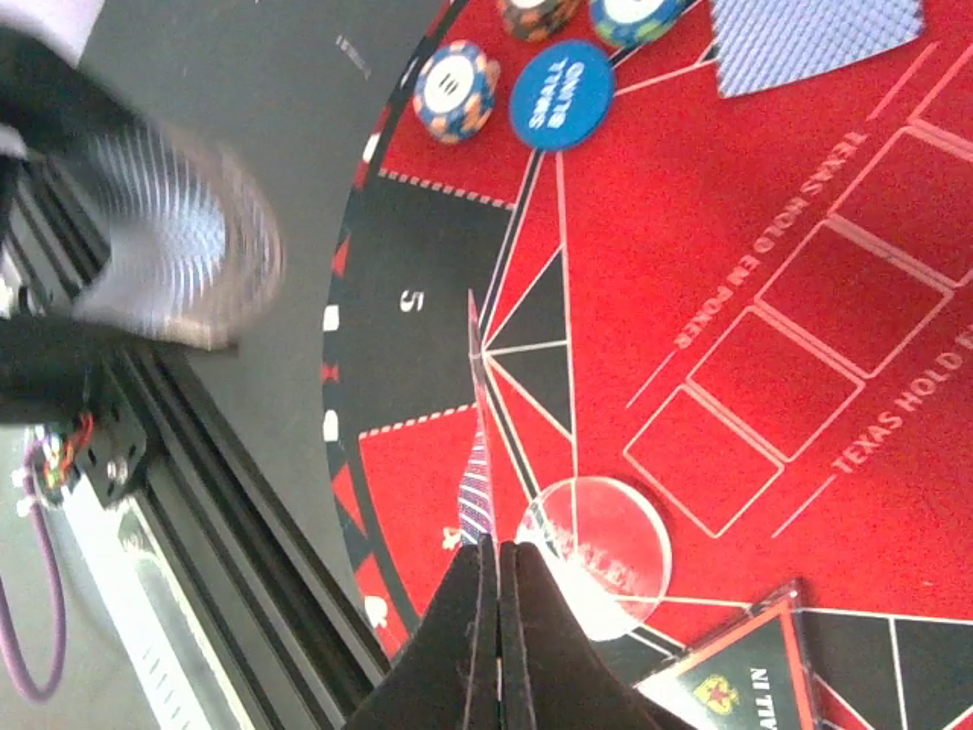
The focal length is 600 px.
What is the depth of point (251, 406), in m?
0.35
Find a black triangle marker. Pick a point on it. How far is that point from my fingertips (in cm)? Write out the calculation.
Where the fingertips would meet: pixel (497, 573), depth ≈ 9.6 cm
Black triangle marker: pixel (745, 676), depth ≈ 19.5 cm
Forward = object depth − fingertip depth = 19.5 − 9.6 = 9.9 cm
Right of the fingertips ≈ 8.5 cm
Down from the fingertips ≈ 6.9 cm
Total distance = √(forward² + right² + down²) = √(9.9² + 8.5² + 6.9²) = 14.8 cm
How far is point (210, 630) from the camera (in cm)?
34.9
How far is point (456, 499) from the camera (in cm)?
27.1
